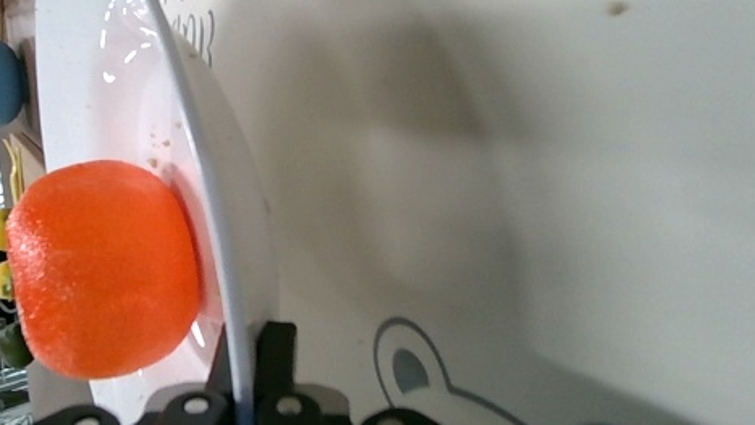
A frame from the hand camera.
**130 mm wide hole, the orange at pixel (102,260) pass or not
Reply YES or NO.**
YES

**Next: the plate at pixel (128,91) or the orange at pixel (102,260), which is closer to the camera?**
Closer: the orange

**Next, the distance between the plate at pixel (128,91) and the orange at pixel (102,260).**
Just about 0.079 m.

